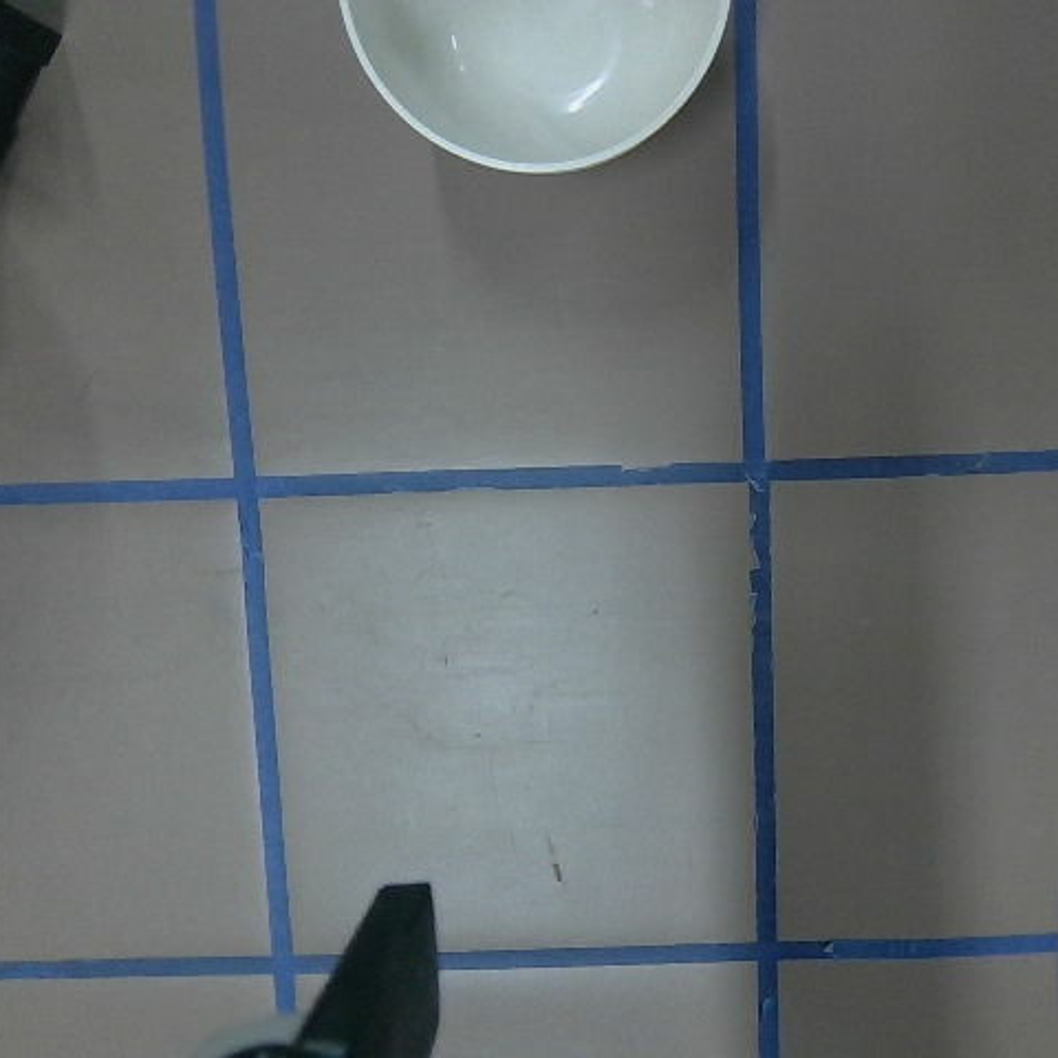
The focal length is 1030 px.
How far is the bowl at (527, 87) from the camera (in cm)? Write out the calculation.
Real size: about 13.1 cm
Edges: (375, 85), (697, 85)
Size in pixels = 697 - 375 = 322 px
Distance from the camera = focal length * real size / size in pixels = 1030 * 13.1 / 322 = 41.9 cm
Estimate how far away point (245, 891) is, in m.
0.52
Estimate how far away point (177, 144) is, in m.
0.46
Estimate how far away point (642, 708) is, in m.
0.51
